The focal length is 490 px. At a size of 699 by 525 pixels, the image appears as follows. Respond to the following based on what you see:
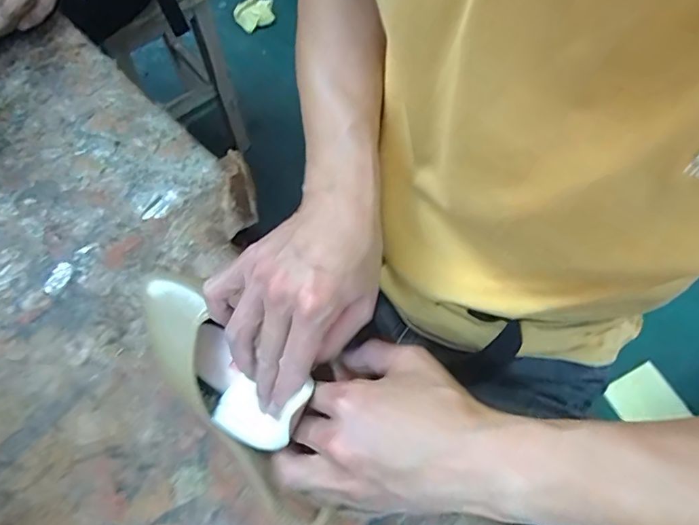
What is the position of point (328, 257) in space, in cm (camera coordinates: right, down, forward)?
(-1.4, -0.4, 31.1)

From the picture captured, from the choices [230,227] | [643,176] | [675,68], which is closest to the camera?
[675,68]

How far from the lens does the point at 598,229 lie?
27.0 cm

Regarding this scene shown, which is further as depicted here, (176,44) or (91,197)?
(176,44)

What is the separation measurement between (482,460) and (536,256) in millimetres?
137

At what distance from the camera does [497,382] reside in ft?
1.526

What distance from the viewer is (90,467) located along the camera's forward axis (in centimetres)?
35.7

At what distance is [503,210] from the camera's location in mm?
315

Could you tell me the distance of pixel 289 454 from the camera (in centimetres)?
32.1

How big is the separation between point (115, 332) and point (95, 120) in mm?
228

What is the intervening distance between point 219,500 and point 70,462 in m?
0.115

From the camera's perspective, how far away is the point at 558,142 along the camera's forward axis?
255 millimetres

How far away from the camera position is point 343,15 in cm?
36.8

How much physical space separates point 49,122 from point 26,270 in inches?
6.67

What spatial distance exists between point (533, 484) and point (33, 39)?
0.647m

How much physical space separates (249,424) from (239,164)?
0.260 meters

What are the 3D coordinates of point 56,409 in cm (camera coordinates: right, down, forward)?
(-22.5, 11.3, 37.2)

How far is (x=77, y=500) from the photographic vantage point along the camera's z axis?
348 millimetres

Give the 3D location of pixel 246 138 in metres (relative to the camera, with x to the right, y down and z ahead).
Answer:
(-0.282, -0.339, 1.322)

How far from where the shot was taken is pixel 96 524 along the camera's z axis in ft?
1.123

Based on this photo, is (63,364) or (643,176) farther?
(63,364)

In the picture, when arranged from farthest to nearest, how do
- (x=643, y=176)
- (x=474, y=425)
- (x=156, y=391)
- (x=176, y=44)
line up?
(x=176, y=44) > (x=156, y=391) > (x=474, y=425) > (x=643, y=176)

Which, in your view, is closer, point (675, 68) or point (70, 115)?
point (675, 68)
